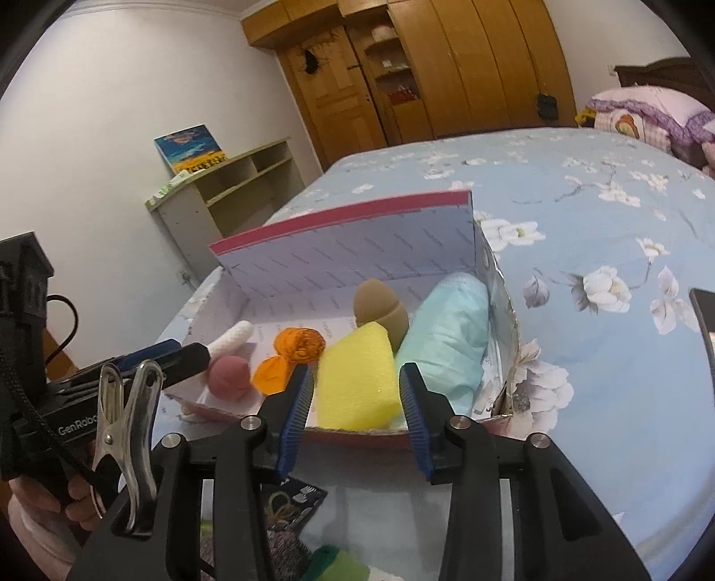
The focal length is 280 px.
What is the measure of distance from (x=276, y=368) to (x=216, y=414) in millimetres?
62

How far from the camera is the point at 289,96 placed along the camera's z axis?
256.3 centimetres

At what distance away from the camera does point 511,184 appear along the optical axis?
0.423m

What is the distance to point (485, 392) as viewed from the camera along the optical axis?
162 mm

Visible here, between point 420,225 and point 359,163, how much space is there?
886 millimetres

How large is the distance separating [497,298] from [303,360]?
0.151 metres

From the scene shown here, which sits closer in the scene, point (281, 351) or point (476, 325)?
point (476, 325)

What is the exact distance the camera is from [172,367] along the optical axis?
4.96 inches

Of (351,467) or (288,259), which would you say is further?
(288,259)

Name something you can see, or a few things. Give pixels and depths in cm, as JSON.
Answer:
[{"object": "rolled aqua cloth", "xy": [447, 335], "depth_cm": 17.3}, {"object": "yellow sponge", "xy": [357, 380], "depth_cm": 16.5}, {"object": "cardboard box", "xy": [349, 250], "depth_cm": 25.6}]

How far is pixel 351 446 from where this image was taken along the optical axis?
6.37 inches

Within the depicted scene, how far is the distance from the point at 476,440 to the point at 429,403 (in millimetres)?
24

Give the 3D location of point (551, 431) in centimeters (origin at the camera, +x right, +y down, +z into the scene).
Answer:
(11.9, 8.1, 12.4)

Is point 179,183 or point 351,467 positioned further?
point 179,183

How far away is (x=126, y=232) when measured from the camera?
101.2 cm

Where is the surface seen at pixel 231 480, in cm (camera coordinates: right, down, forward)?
(-3.2, 4.5, 5.2)

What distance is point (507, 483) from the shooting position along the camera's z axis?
0.115m

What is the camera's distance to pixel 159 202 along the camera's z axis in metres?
1.100
